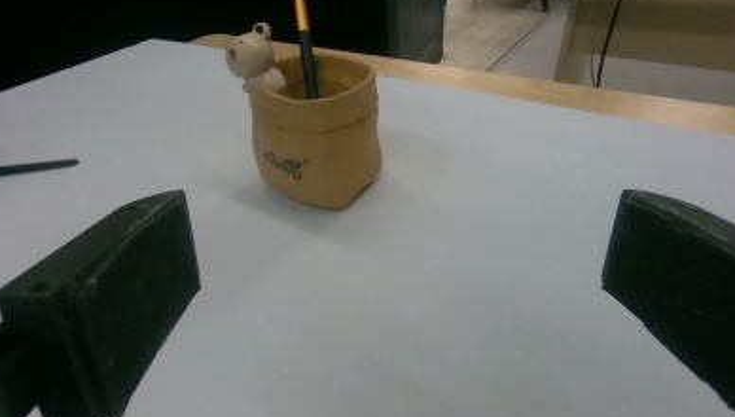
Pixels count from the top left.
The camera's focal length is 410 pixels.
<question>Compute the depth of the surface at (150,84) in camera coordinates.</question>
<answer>469 mm</answer>
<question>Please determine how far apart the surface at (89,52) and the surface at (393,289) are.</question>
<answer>1272 mm</answer>
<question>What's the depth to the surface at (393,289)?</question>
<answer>214 mm</answer>
